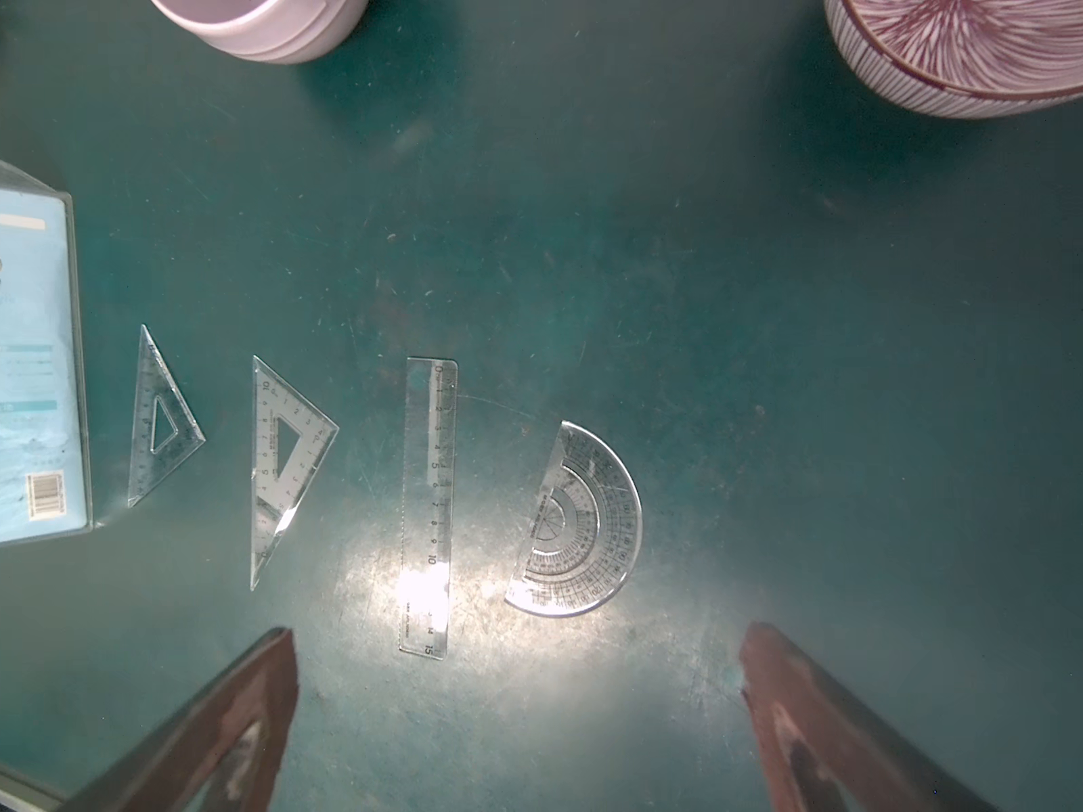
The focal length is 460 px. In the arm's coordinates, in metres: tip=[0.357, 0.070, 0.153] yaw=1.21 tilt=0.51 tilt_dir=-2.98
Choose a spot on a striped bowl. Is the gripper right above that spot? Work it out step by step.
Striped bowl: at (988, 51)
Spot straight below the gripper: (586, 497)
Offset right in the picture ≈ 0.129 m
Offset up in the picture ≈ 0.152 m
Picture right, in the arm's axes = (cos(yaw), sin(yaw)) = (cos(1.21), sin(1.21)) = (0.353, 0.936)
Picture up, in the arm's axes = (-sin(yaw), cos(yaw)) = (-0.936, 0.353)
Move = offset right × picture right + offset up × picture up = 0.129 × (0.353, 0.936) + 0.152 × (-0.936, 0.353) = (-0.097, 0.174) m
Target = tip + move = (0.357, 0.070) + (-0.097, 0.174) = (0.260, 0.244) m
Distance to move = √((-0.097)² + 0.174²) = 0.199 m
Lined up (within 0.02 m)? 0.199 ≥ 0.02, so no
